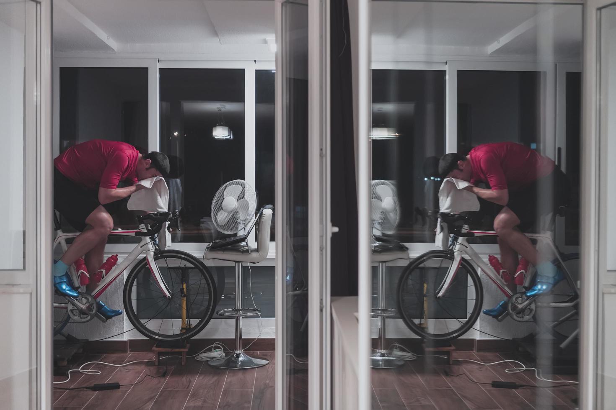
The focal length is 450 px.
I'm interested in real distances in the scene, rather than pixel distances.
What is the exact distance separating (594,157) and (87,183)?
3.67m

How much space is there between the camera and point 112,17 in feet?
10.8

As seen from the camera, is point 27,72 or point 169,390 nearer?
point 27,72

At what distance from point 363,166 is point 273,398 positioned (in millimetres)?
2124

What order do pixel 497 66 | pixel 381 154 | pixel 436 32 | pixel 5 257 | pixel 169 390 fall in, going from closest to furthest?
1. pixel 497 66
2. pixel 436 32
3. pixel 381 154
4. pixel 5 257
5. pixel 169 390

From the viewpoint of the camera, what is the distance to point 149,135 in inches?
149

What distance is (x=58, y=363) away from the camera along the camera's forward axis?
327cm

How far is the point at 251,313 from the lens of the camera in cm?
335

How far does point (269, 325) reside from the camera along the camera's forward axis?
382cm

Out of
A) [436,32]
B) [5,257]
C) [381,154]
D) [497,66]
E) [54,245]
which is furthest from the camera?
[54,245]

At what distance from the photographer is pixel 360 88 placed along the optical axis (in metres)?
1.13

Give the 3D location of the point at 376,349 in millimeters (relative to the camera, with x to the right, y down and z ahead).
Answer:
(166, 349, 1095)

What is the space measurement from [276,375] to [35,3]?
1.98 meters

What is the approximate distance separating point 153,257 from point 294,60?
2.31 metres

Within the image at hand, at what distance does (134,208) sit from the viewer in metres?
3.67

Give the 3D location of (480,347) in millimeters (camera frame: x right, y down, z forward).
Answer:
(283, 234, 747)

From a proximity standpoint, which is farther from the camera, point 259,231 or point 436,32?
point 259,231

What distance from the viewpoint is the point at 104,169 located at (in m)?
3.53

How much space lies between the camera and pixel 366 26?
105 centimetres

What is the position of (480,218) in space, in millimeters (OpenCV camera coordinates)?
(269, 21, 707)

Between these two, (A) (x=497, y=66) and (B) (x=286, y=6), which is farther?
(B) (x=286, y=6)

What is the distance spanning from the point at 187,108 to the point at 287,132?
210 cm

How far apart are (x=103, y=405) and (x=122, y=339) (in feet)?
3.37
